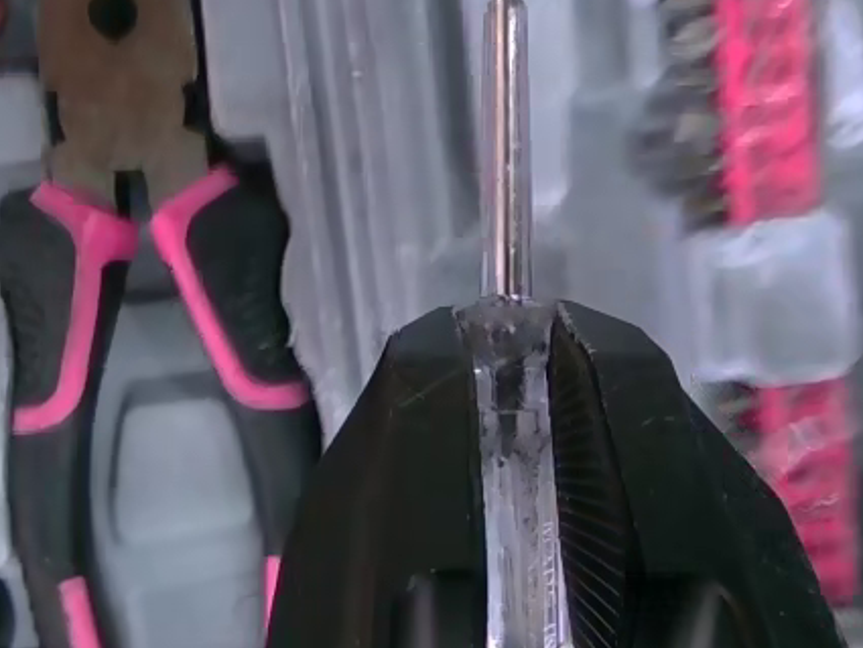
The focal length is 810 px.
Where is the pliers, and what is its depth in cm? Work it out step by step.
Pixel: (120, 68)
Edges: (1, 283), (286, 237)
Size in the image = √((286 - 1)² + (283 - 237)²) = 289 px
True size ≈ 5.0 cm
Depth = focal length · true size / size in the image = 810 · 5.0 / 289 = 14.0 cm
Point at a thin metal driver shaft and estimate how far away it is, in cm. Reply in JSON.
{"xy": [504, 96], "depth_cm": 9.9}
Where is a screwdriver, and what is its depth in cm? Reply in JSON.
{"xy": [522, 502], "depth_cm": 9.6}
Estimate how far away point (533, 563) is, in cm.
9.5
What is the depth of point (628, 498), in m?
0.06
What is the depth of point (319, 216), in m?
0.14
